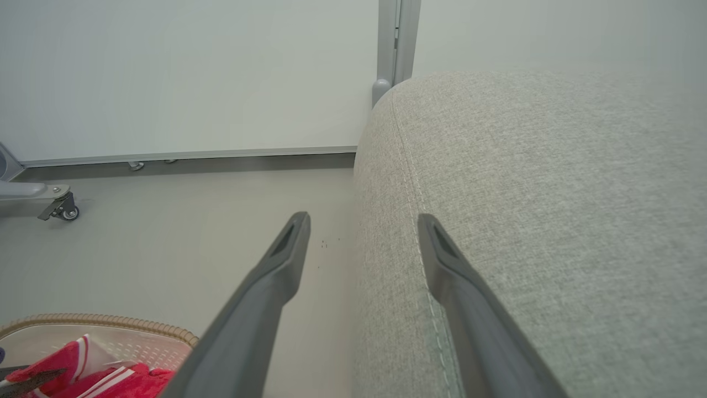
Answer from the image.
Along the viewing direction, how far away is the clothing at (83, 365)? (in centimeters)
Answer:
about 30.1 centimeters
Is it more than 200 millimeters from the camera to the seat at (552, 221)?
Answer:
nope
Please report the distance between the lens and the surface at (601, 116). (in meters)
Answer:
about 0.173 meters
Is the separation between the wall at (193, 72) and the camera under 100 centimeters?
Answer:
yep
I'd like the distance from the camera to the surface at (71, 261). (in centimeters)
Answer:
about 52.5 centimeters
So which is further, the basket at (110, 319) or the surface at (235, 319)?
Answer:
the basket at (110, 319)
